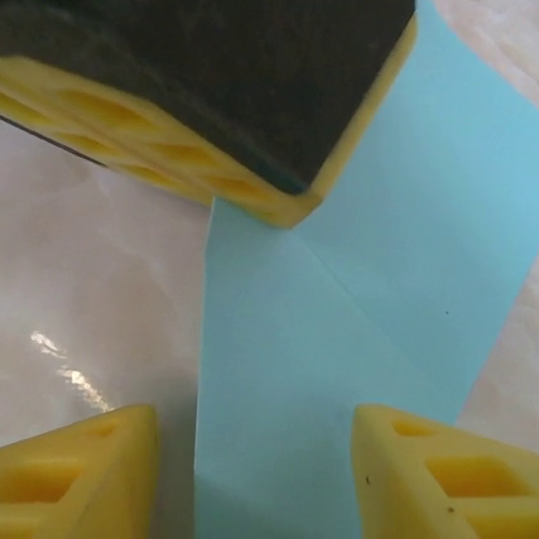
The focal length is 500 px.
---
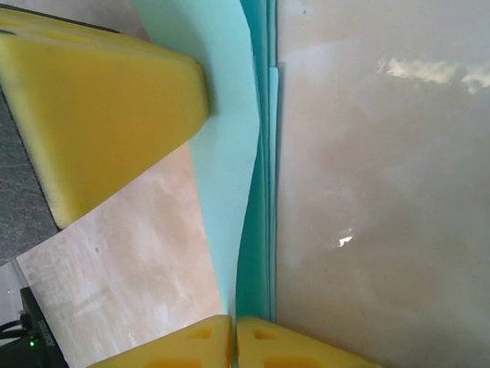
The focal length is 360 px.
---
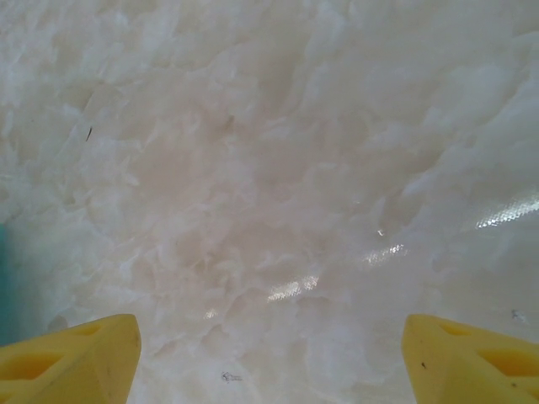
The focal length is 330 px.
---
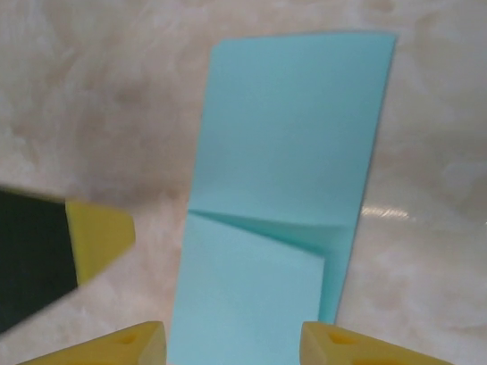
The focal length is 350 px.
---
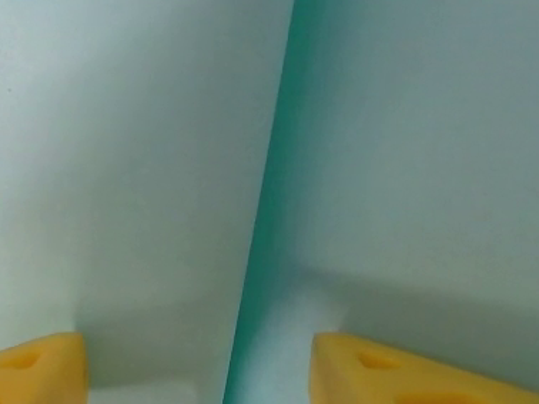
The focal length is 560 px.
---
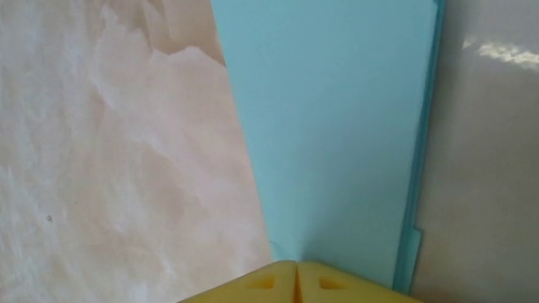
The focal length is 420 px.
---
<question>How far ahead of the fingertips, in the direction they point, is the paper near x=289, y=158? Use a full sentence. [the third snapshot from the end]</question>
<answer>Looking down the gripper's axis, the fingertips are behind the paper near x=289, y=158 by 9.9cm.</answer>
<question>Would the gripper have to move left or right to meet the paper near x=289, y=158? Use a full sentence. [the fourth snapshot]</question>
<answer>With the gripper as reference, the paper near x=289, y=158 sits to the right.</answer>
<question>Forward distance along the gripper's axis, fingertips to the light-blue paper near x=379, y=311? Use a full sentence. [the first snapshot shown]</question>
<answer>The gripper's remaining advance to be level with the light-blue paper near x=379, y=311 is 3.6cm.</answer>
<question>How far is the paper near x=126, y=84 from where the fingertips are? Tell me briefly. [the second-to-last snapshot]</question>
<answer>Distance from the fingertips to the paper near x=126, y=84: 4.7cm.</answer>
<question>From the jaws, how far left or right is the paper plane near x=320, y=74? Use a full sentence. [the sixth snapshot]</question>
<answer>Laterally, the paper plane near x=320, y=74 lies away from the gripper tips by 0.4cm to the right.</answer>
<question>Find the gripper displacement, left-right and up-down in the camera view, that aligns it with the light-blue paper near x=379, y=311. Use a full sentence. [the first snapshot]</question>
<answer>Aiming the tool tip at the light-blue paper near x=379, y=311 without moving forward requires 3.1cm to the right and 0.3cm up.</answer>
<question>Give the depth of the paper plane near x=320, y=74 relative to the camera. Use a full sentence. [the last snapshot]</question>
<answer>The camera sees the paper plane near x=320, y=74 at a depth of 8.2cm.</answer>
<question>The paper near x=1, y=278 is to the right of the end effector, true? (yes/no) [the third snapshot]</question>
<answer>no</answer>
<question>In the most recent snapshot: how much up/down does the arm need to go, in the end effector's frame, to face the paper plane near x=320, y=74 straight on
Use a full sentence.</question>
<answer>In the wrist view, the vertical jog that puts the tool tip in line with the paper plane near x=320, y=74 is 4.5cm up.</answer>
